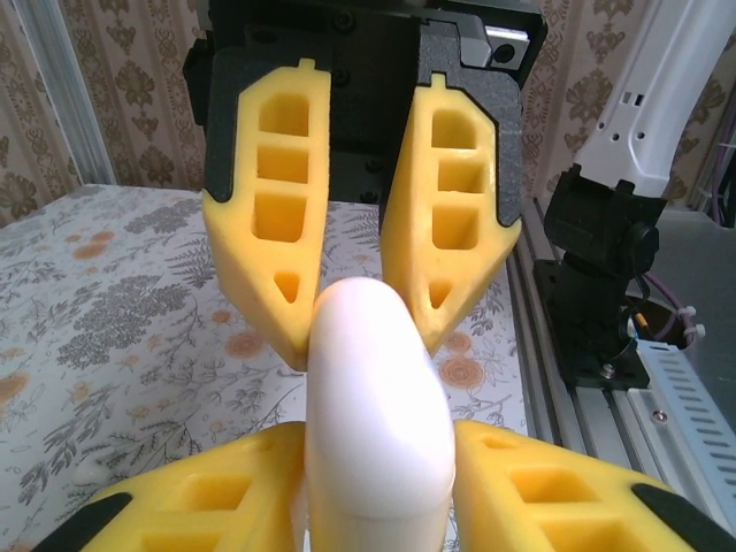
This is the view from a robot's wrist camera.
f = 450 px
Q: Tell me which of the point at (634, 427) and the point at (250, 38) sits nearer to the lens.
A: Between the point at (634, 427) and the point at (250, 38), the one more in the foreground is the point at (250, 38).
Q: how far is it the point at (89, 20) to the point at (501, 353)
Measure in m.
A: The Euclidean distance from the point at (89, 20) to the point at (501, 353) measures 0.769 meters.
Q: At what distance from the camera does the point at (477, 129) appear in m?
A: The range from the camera to the point at (477, 129) is 0.105 meters.
Q: Give me the range from the camera to the point at (619, 330). Measure in m.
A: The distance from the camera to the point at (619, 330) is 0.418 meters.
Q: Assess if the point at (89, 20) is at a larger distance from the camera than the point at (501, 353).
A: Yes
Q: How far is the point at (332, 198) from where the picture was taken in m?
A: The z-distance from the camera to the point at (332, 198) is 0.160 meters.
Q: What's the distance between the point at (634, 427) and the point at (332, 198) in m?
A: The straight-line distance between the point at (634, 427) and the point at (332, 198) is 0.322 meters.
Q: How much distance lies between the point at (250, 38) and the point at (477, 129), point to point in m?
A: The straight-line distance between the point at (250, 38) and the point at (477, 129) is 0.059 meters.
